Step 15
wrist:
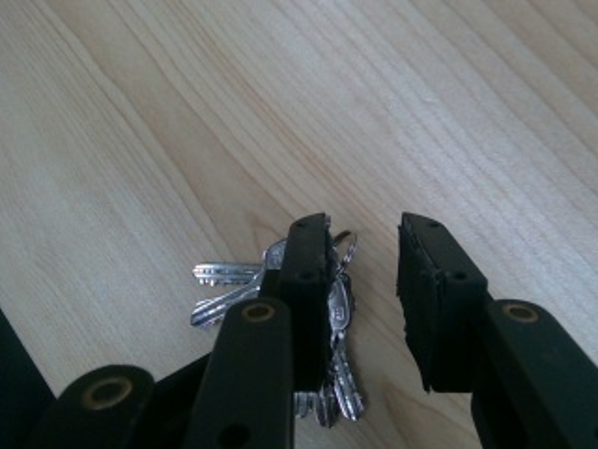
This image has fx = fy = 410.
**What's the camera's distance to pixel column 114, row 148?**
Pixel column 114, row 148 sits about 16.1 cm away.

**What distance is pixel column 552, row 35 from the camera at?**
12.9 cm.

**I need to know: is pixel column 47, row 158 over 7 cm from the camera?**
Yes.

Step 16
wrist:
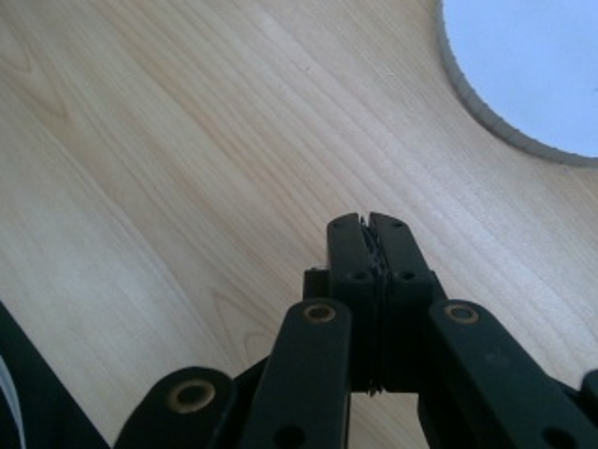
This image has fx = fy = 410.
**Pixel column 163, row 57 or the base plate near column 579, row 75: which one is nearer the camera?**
Should be the base plate near column 579, row 75.

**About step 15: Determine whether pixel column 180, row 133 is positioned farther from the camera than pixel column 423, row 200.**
Yes.

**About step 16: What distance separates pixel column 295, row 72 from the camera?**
Depth: 23.1 cm.

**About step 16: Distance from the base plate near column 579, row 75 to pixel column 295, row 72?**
14.9 cm or so.

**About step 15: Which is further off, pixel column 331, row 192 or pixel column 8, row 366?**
pixel column 8, row 366

